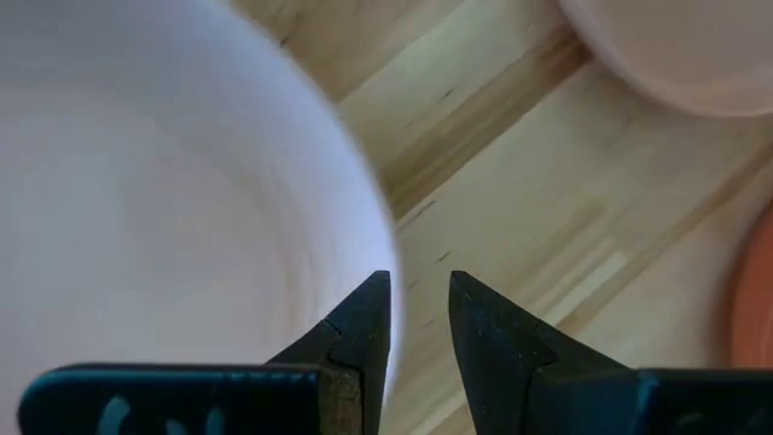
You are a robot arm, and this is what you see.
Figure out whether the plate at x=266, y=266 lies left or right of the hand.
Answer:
From what I can see, left.
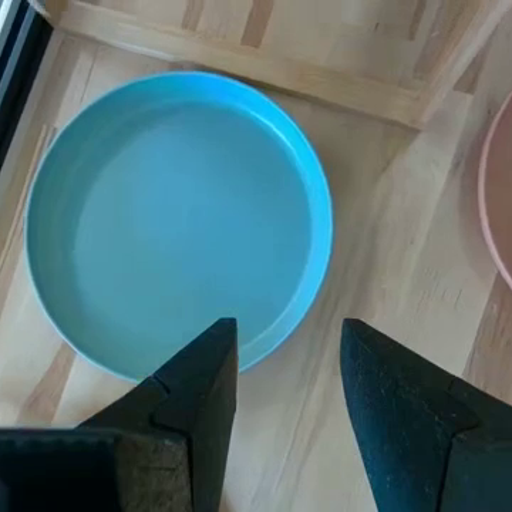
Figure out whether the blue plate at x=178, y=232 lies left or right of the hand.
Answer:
From what I can see, left.
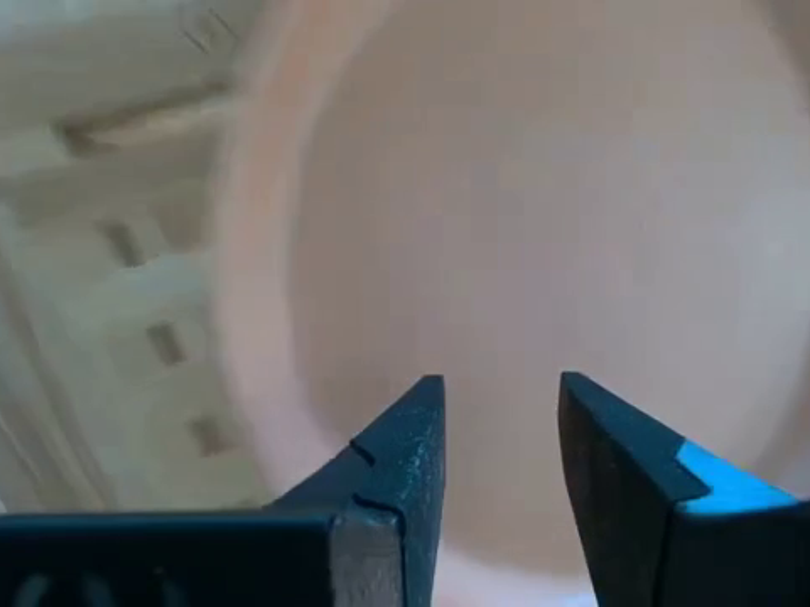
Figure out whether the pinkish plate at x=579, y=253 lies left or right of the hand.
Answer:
From what I can see, right.
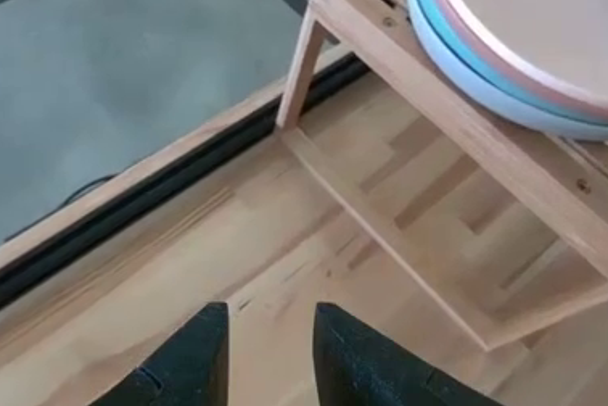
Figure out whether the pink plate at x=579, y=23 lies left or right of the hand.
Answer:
From what I can see, right.
